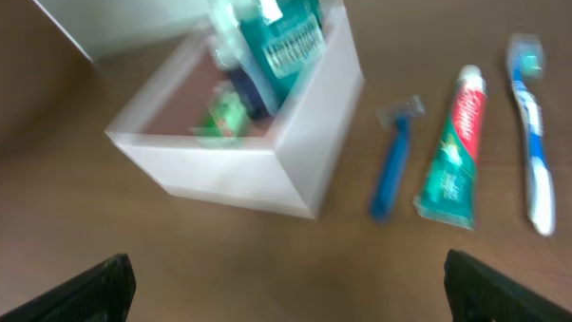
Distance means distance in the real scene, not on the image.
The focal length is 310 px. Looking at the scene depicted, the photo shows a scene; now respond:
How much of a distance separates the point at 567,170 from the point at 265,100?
26.4cm

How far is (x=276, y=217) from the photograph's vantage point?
0.292 metres

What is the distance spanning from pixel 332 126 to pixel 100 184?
37.0 centimetres

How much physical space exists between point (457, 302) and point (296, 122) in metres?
0.167

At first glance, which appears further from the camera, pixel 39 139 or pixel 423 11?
pixel 39 139

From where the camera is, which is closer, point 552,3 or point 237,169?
point 237,169

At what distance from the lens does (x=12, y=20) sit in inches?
30.52

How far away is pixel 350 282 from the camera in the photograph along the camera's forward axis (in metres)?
0.229

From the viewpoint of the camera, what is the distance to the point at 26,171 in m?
0.605

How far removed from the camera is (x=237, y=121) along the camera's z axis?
0.374 meters

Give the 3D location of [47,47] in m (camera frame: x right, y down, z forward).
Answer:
(-0.672, -0.319, 0.848)

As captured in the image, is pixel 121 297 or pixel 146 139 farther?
pixel 146 139

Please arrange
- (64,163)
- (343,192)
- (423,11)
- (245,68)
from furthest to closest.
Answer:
(64,163), (423,11), (245,68), (343,192)

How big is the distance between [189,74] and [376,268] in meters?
0.304

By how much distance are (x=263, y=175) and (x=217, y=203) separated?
0.116m

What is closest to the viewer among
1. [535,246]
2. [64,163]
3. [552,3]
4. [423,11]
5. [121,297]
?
[121,297]

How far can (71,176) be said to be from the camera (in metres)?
0.511

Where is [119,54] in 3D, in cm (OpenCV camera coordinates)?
(-49.3, -31.5, 89.5)

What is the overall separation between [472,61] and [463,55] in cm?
1.5

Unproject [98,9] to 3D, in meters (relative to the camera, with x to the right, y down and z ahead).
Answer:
(-0.489, -0.396, 0.783)

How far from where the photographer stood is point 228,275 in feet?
0.894

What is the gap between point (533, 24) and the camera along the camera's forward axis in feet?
1.062

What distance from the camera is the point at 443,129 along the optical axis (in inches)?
11.12
